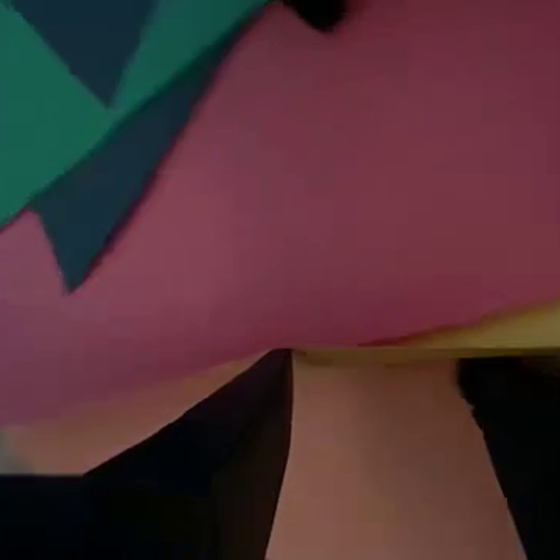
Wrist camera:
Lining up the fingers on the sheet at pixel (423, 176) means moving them 1cm to the right and 4cm up.
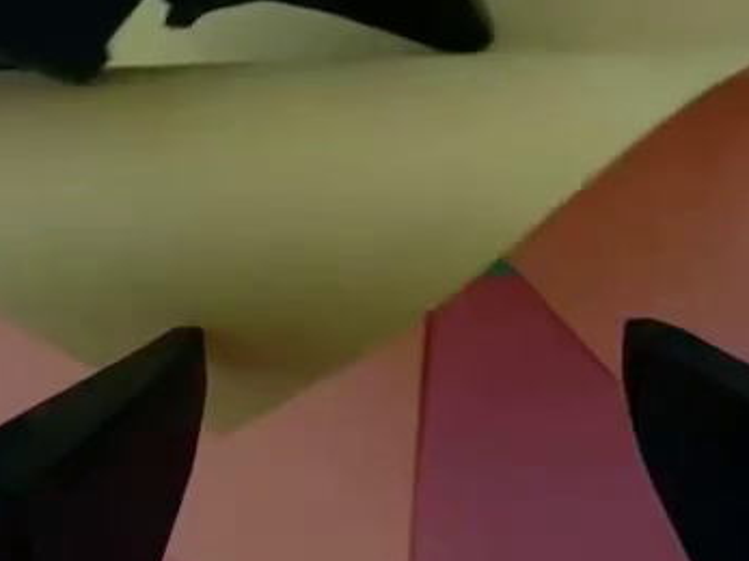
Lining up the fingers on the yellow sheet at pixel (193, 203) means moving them 3cm to the left and 2cm up.
